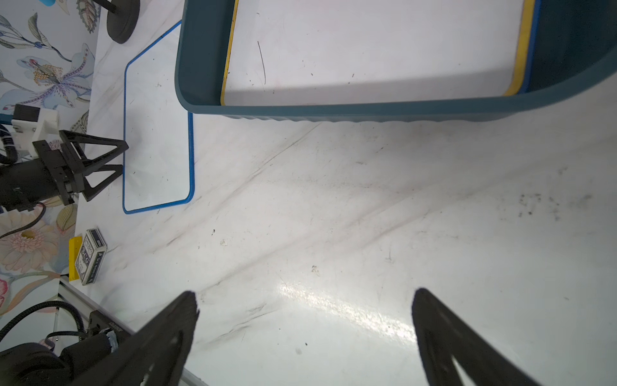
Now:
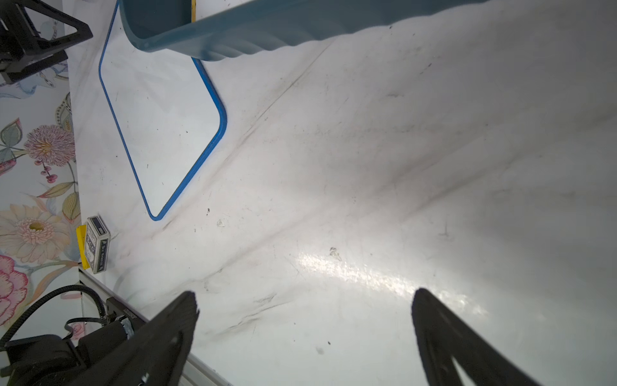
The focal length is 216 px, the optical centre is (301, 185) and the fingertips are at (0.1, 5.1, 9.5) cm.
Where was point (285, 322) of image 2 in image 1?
[271, 327]
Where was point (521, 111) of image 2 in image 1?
[432, 183]
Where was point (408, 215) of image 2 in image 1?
[366, 244]
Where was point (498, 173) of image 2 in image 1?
[419, 220]
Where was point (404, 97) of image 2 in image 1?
[366, 165]
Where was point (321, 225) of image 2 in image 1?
[306, 248]
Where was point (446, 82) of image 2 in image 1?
[391, 160]
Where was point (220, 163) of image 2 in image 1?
[229, 193]
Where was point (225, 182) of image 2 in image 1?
[232, 209]
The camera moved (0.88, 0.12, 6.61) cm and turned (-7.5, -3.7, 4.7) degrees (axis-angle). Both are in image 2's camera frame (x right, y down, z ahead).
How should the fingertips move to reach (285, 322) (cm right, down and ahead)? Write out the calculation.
Match in image 1: (271, 327)
Lens distortion: small
With the camera's turn undone = (271, 327) rotated by (7.5, 3.7, -4.7) degrees = (296, 290)
Parallax in y = 290 - 322 = -32 px
Pixels from centre = 290 - 185 = 105 px
Depth = (focal length × move down - pixels from centre × move ahead) / parallax = (216 × 0.12 - 105 × 6.61) / (-32) = (25.92 - 694.05) / (-32) = -668.13 / (-32) = 20.9 cm
Right of the camera ≈ -1.6 cm
Down from the camera ≈ 12.3 cm
From the fingertips = (right, down, depth) - fingertips = (-1.6, 12.3, 20.9) - (0.1, 5.1, 9.5) = (-1.7, 7.2, 11.4) cm
Between the fingers? no
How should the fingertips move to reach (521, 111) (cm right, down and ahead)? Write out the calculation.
Match in image 1: (432, 183)
Lens distortion: small
With the camera's turn undone = (432, 183) rotated by (7.5, 3.7, -4.7) degrees = (452, 142)
Parallax in x = 452 - 521 = -69 px
Pixels from centre = 452 - 301 = 151 px
Depth = (focal length × move right - pixels from centre × move ahead) / parallax = (216 × 0.88 - 151 × 6.61) / (-69) = (190.08 - 998.11) / (-69) = -808.03 / (-69) = 11.7 cm
Right of the camera ≈ 11.9 cm
Down from the camera ≈ -3.8 cm
From the fingertips = (right, down, depth) - fingertips = (11.9, -3.8, 11.7) - (0.1, 5.1, 9.5) = (11.8, -8.9, 2.2) cm
Between the fingers? no
